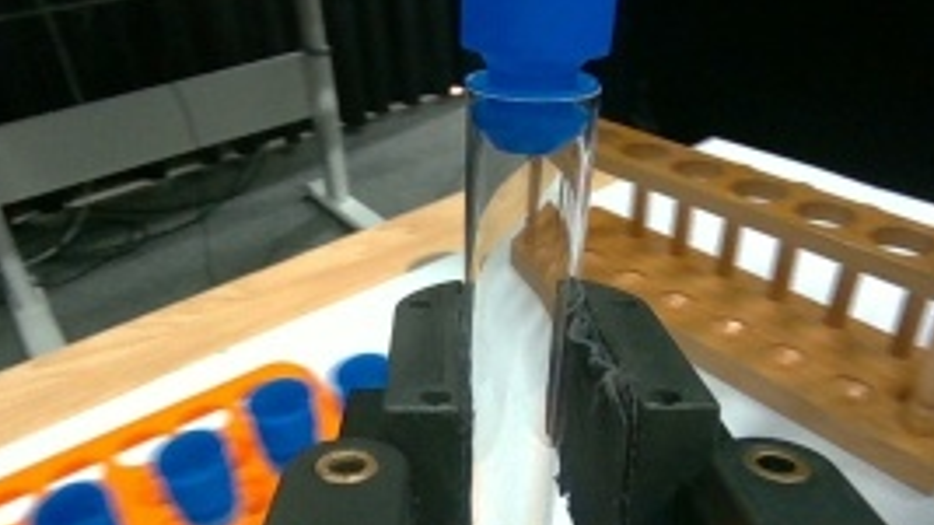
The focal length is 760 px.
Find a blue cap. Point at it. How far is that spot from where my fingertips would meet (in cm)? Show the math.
Where the fingertips would meet: pixel (509, 374), depth ≈ 11.4 cm
Blue cap: pixel (194, 470), depth ≈ 16.2 cm
Forward = object depth − fingertip depth = 16.2 − 11.4 = 4.8 cm
Right of the fingertips ≈ -6.3 cm
Down from the fingertips ≈ 2.4 cm
Distance = √(forward² + right² + down²) = √(4.8² + (-6.3)² + 2.4²) = 8.3 cm
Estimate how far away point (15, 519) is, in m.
0.247
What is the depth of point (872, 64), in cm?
93.7
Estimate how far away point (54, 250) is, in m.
1.814
